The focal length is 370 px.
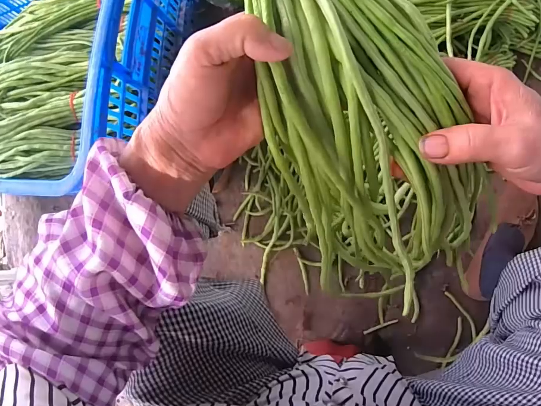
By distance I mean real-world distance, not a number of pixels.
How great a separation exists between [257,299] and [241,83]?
254mm

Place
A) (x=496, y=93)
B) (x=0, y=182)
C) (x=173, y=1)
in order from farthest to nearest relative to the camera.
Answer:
(x=173, y=1), (x=0, y=182), (x=496, y=93)

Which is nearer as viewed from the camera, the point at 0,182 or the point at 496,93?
the point at 496,93

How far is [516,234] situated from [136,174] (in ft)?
1.76

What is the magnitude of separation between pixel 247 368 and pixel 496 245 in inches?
16.76

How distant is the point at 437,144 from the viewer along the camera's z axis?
0.19 metres

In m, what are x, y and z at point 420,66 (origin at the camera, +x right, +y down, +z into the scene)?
(0.083, -0.077, 0.183)

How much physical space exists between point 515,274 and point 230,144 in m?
0.35

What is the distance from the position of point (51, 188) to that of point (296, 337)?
1.576 feet

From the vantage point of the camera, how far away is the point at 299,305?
63.7 cm

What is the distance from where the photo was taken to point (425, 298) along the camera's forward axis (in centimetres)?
59.6

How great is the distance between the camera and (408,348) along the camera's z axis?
59.7cm

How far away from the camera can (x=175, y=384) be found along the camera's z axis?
1.007 feet

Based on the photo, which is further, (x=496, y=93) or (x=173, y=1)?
(x=173, y=1)

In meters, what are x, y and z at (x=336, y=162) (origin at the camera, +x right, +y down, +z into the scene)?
(0.042, -0.025, 0.226)

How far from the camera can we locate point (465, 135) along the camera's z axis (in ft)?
0.58

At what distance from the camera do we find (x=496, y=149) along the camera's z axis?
169mm

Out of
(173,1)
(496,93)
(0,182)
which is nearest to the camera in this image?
(496,93)

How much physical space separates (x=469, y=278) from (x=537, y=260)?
0.24 m

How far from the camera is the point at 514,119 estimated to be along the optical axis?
0.17 meters

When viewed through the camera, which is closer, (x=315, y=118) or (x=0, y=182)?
(x=315, y=118)

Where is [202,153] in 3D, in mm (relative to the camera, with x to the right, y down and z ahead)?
(-41, -29, 215)

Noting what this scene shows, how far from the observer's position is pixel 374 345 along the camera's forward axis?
24.15 inches
